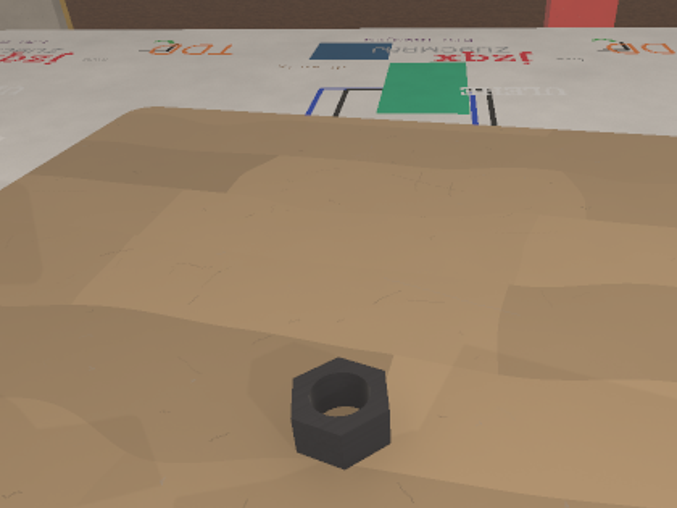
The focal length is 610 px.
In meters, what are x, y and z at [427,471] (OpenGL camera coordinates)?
(0.023, -0.057, -0.154)

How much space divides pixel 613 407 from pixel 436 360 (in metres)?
0.054

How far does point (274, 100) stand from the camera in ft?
1.365

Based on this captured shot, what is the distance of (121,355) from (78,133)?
22.3cm

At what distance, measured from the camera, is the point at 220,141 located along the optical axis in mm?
359

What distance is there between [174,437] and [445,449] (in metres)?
0.075

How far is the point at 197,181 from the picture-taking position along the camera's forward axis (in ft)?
1.034

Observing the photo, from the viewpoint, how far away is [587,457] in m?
0.153

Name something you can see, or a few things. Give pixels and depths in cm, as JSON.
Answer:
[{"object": "nut", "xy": [340, 433], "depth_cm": 15.1}]

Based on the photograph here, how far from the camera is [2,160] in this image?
355mm

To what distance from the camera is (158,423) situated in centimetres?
17.8

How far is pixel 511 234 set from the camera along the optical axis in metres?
0.251

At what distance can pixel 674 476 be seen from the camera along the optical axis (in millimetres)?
145

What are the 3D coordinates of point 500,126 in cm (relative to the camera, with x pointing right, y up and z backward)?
(9.5, 7.4, -35.3)
